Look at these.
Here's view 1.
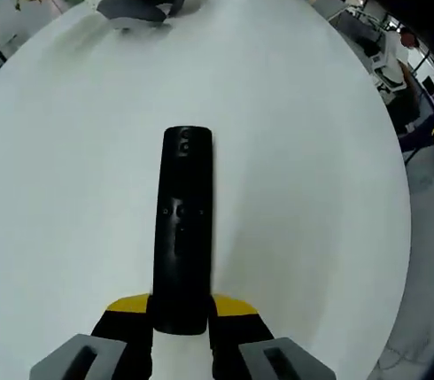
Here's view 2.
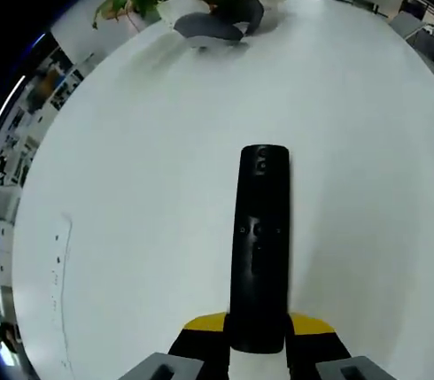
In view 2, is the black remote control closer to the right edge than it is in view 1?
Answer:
yes
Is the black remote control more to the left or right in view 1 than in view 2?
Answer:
left
